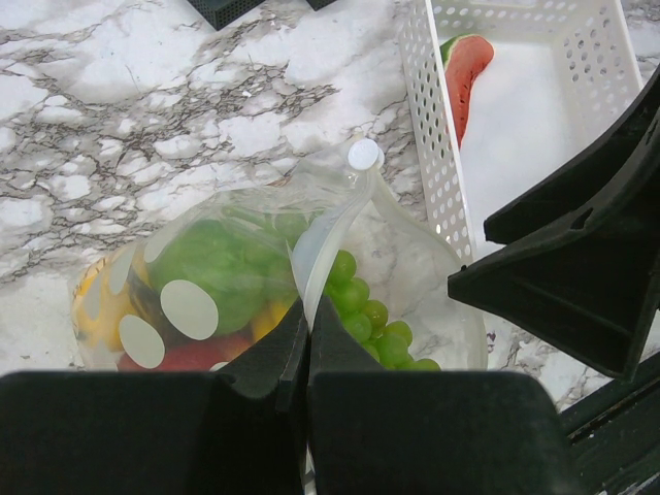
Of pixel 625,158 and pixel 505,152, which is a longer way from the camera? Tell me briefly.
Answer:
Looks like pixel 505,152.
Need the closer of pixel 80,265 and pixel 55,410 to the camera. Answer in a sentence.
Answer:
It looks like pixel 55,410 is nearer.
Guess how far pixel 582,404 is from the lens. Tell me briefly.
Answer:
Depth: 38.9 centimetres.
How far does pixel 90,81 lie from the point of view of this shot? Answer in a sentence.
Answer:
Pixel 90,81 sits about 35.9 centimetres away.
